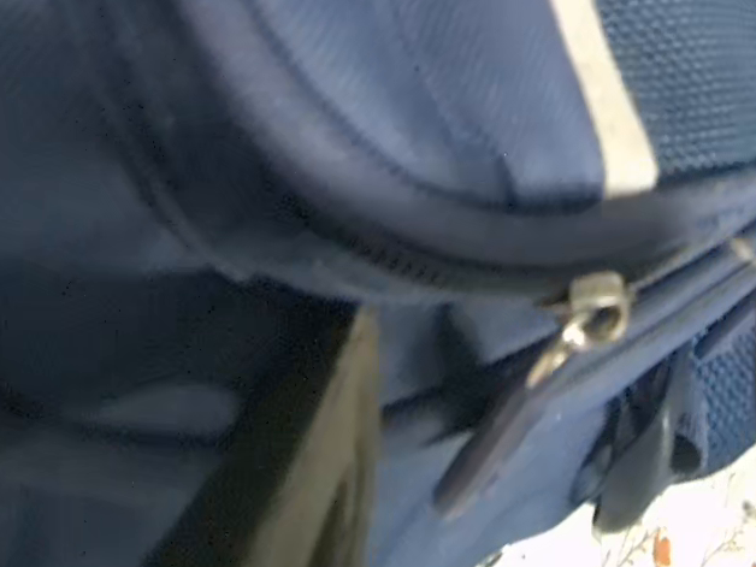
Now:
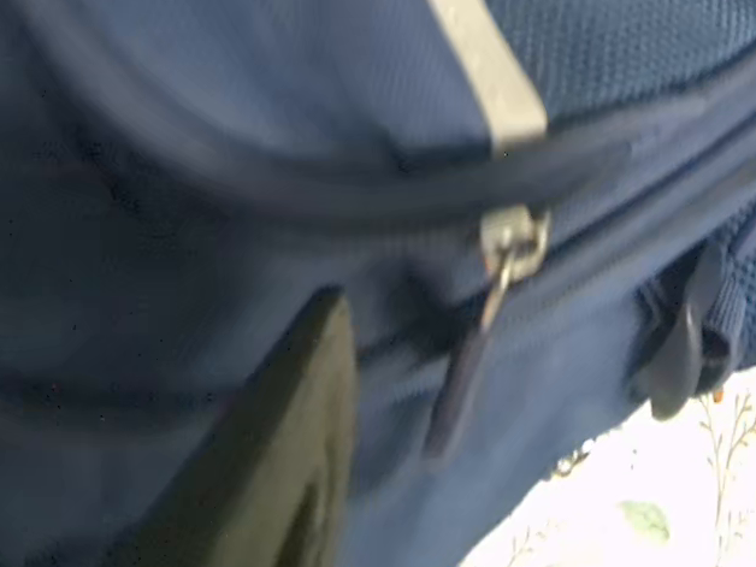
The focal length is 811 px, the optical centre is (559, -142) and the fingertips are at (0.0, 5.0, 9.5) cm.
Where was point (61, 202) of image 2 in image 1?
[82, 165]
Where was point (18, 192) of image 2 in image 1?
[32, 142]
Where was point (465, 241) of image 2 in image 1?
[546, 301]
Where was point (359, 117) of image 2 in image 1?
[475, 132]
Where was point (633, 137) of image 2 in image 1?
[723, 213]
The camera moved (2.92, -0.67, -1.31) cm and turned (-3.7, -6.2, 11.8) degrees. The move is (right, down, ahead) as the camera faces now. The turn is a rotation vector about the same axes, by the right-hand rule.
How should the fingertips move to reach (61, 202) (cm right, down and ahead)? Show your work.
In image 1: (82, 165)
Lens distortion: small
Corrected for the turn = (82, 165) rotated by (3.7, 6.2, -11.8) degrees = (263, 168)
Disparity in x = 263 - 61 = 202 px
Pixels from centre = 263 - 559 = -296 px
Depth = (focal length * move right - pixels from centre * move ahead) / disparity = (811 * 2.92 - (-296) * (-1.31)) / 202 = (2368.12 - 387.76) / 202 = 1980.36 / 202 = 9.8 cm
Right of the camera ~ -6.0 cm
Down from the camera ~ 3.9 cm
Offset = (right, down, depth) - fingertips = (-6.0, 3.9, 9.8) - (0.0, 5.0, 9.5) = (-6.0, -1.1, 0.3) cm
Between the fingers? no
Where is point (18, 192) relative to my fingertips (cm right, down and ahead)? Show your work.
In image 1: (32, 142)
Lens distortion: small
Corrected for the turn = (32, 142) rotated by (3.7, 6.2, -11.8) degrees = (216, 155)
Disparity in x = 216 - 18 = 198 px
Pixels from centre = 216 - 559 = -343 px
Depth = (focal length * move right - pixels from centre * move ahead) / disparity = (811 * 2.92 - (-343) * (-1.31)) / 198 = (2368.12 - 449.33) / 198 = 1918.79 / 198 = 9.7 cm
Right of the camera ~ -6.5 cm
Down from the camera ~ 3.8 cm
Offset = (right, down, depth) - fingertips = (-6.5, 3.8, 9.7) - (0.0, 5.0, 9.5) = (-6.5, -1.2, 0.2) cm
Between the fingers? no
